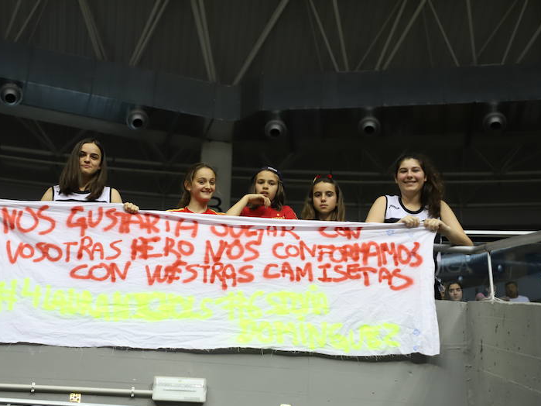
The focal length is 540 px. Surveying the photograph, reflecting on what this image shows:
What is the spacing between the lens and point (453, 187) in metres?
20.1

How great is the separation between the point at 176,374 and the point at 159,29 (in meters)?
10.3

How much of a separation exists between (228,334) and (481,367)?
195cm

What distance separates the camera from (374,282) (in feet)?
13.8

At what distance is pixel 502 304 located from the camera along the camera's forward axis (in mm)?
4003

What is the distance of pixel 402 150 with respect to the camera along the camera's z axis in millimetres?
16210

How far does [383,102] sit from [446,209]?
6301 millimetres

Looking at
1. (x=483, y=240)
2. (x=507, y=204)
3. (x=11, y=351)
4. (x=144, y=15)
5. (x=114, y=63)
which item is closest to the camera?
(x=11, y=351)

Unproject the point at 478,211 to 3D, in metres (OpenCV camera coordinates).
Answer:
(7.59, 0.30, 20.01)

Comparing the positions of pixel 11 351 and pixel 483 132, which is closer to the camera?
pixel 11 351

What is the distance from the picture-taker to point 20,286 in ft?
13.3

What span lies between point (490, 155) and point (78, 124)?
13090mm

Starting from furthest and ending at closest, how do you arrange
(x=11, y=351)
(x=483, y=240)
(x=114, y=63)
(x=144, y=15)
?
(x=144, y=15) > (x=114, y=63) > (x=483, y=240) > (x=11, y=351)

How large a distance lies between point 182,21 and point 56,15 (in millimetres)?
2993

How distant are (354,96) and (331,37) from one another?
321 centimetres

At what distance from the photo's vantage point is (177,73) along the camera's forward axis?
1336cm

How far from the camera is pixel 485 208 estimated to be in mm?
20021

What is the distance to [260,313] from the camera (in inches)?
161

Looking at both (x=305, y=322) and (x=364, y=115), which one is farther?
(x=364, y=115)

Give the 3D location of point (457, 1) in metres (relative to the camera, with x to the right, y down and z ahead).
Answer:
(4.20, -4.55, 12.31)

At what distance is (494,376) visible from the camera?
400 centimetres

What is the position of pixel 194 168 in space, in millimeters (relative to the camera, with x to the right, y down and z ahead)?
(-661, -300, 4626)

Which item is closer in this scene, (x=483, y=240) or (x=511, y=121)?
(x=483, y=240)
